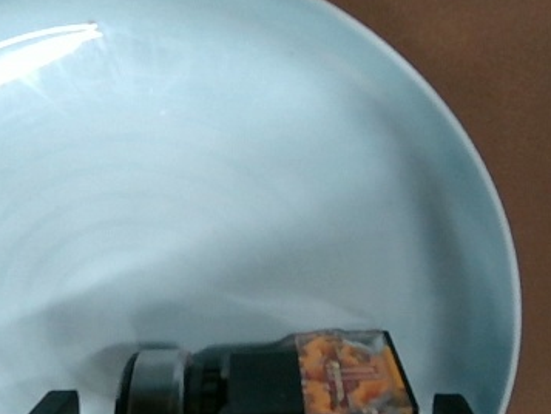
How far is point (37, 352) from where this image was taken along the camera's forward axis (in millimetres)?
153

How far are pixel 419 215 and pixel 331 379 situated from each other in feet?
0.141

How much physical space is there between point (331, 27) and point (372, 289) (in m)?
0.064

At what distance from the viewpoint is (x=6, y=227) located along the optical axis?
142 millimetres

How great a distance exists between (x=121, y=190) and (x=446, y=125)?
0.075 m

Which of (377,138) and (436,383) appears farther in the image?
(436,383)

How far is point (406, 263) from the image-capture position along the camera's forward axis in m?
0.145

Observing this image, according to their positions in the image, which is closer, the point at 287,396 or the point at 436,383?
the point at 287,396

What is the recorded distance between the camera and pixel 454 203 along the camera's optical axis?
13.6cm

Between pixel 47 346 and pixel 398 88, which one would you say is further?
pixel 47 346

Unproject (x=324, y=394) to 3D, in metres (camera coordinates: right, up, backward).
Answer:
(0.011, -0.042, -0.133)

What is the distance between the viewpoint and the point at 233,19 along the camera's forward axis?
12.4 cm

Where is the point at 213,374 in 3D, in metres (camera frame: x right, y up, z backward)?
(-0.014, -0.039, -0.140)

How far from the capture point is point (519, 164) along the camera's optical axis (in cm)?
14.4

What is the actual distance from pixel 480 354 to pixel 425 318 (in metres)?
0.016

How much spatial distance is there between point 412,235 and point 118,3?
3.29 inches

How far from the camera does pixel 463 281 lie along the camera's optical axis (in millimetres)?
144

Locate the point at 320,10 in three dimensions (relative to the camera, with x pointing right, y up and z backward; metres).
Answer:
(0.009, 0.039, -0.118)

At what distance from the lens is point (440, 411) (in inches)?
5.54

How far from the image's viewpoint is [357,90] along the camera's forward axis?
0.129m
